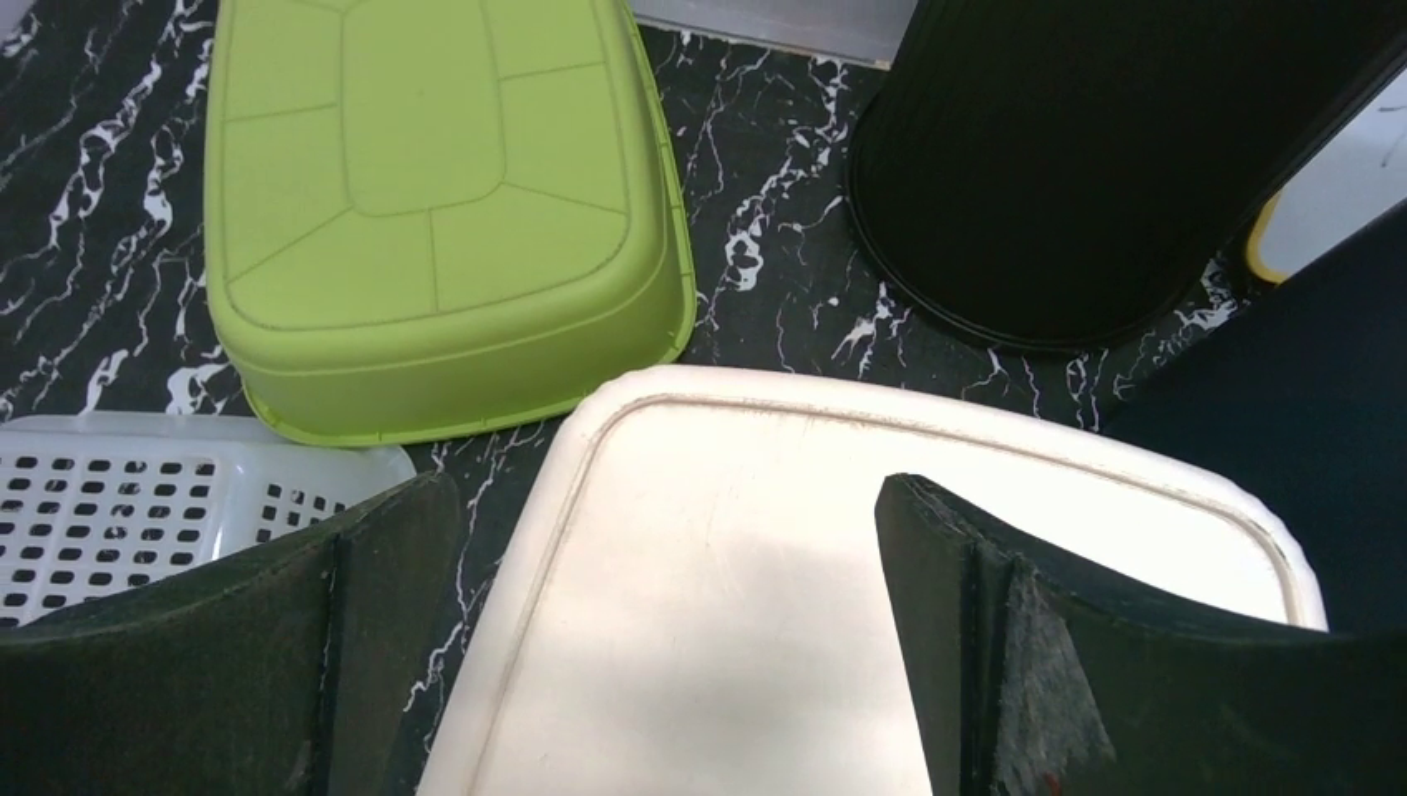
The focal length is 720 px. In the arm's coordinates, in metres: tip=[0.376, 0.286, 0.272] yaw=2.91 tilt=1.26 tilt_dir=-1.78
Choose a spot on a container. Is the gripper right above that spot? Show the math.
Container: pixel (747, 647)
Going straight down, the gripper lands at: (679, 545)
Offset right in the picture ≈ 0.019 m
Offset up in the picture ≈ -0.027 m
Picture right, in the arm's axes = (cos(yaw), sin(yaw)) = (cos(2.91), sin(2.91)) = (-0.973, 0.230)
Picture up, in the arm's axes = (-sin(yaw), cos(yaw)) = (-0.230, -0.973)
Move = offset right × picture right + offset up × picture up = 0.019 × (-0.973, 0.230) + (-0.027) × (-0.230, -0.973) = (-0.012, 0.031) m
Target = tip + move = (0.376, 0.286) + (-0.012, 0.031) = (0.364, 0.317) m
Distance to move = √((-0.012)² + 0.031²) = 0.033 m
Lined up (within 0.02 m)? 0.033 ≥ 0.02, so no
